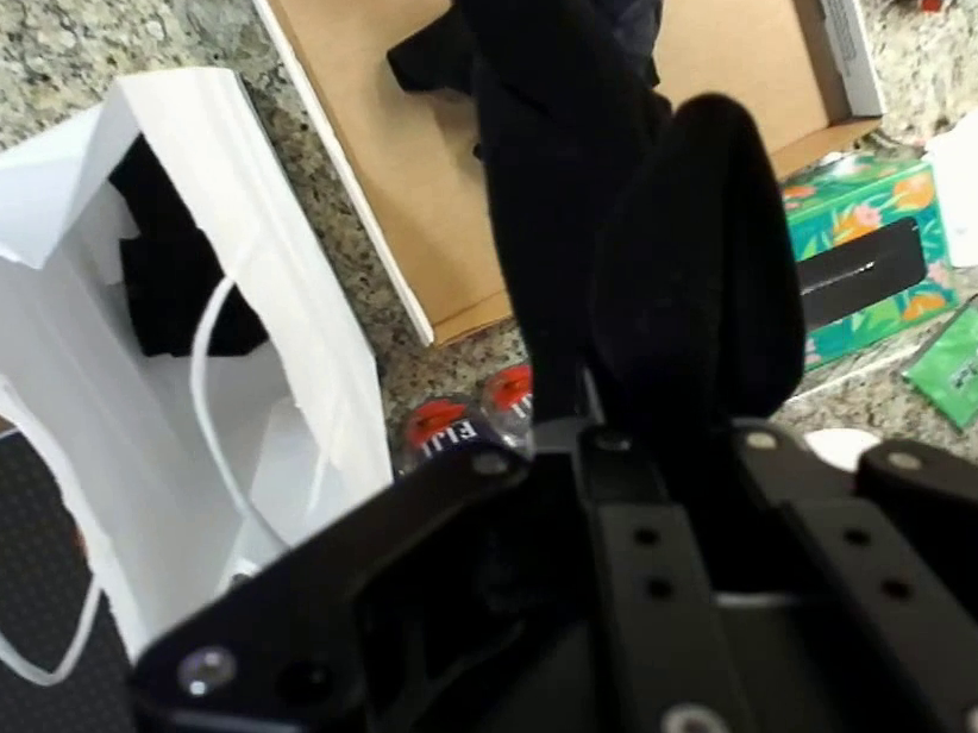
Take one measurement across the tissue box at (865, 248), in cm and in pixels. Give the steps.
Actual size ≈ 15.0 cm
Opposite edges: (847, 155), (883, 338)
Size in pixels = √((883 - 847)² + (338 - 155)²) = 187 px
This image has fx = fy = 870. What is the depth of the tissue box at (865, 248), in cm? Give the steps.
Depth = focal length · actual size / size in pixels = 870 · 15.0 / 187 = 69.8 cm
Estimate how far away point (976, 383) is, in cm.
66.1
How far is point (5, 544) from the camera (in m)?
1.485
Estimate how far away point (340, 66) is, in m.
0.614
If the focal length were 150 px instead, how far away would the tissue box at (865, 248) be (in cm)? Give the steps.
Depth = focal length · actual size / size in pixels = 150 · 15.0 / 187 = 12.0 cm
